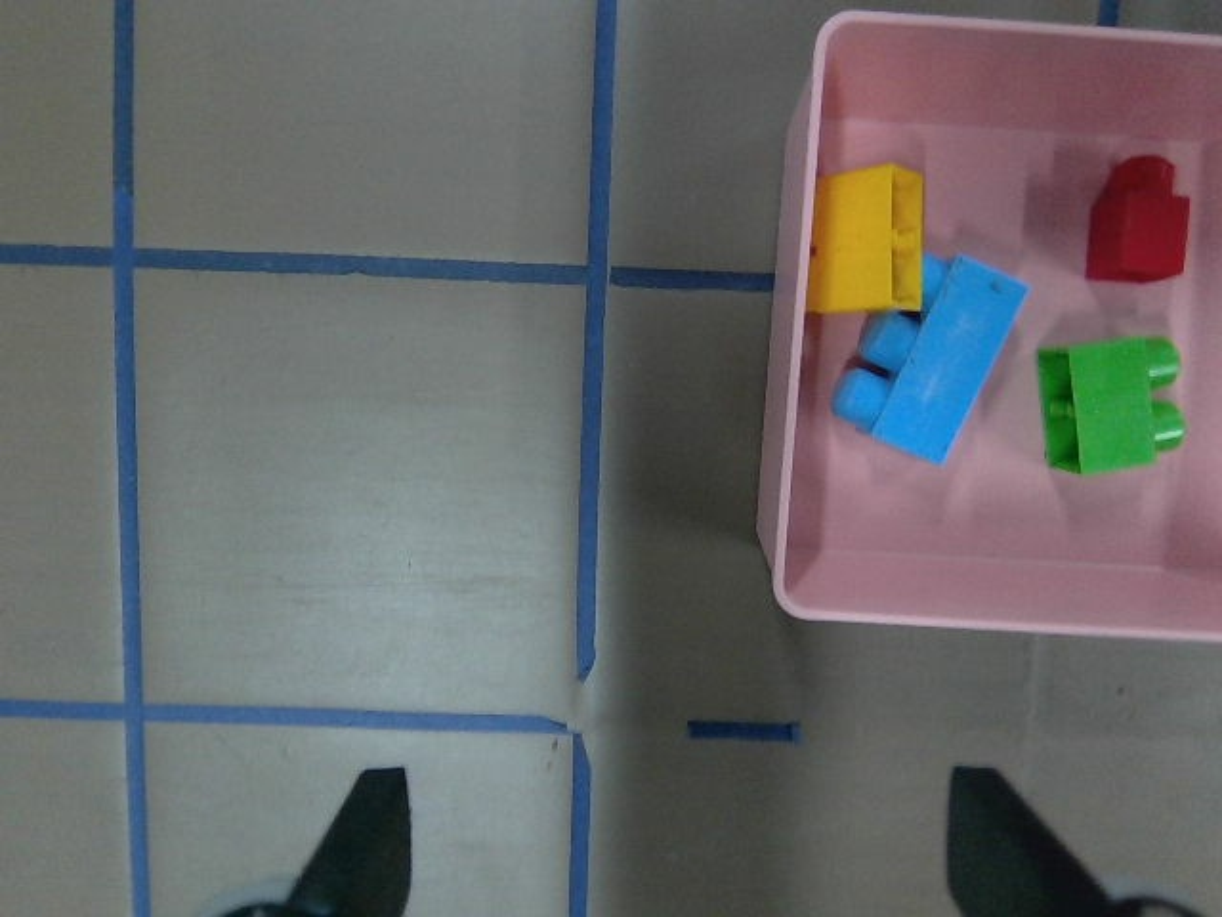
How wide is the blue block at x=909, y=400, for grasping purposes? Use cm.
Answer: 6.2 cm
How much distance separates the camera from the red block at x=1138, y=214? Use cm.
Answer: 41.7 cm
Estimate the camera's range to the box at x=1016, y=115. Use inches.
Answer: 17.0 in
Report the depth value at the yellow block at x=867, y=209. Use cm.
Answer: 42.0 cm
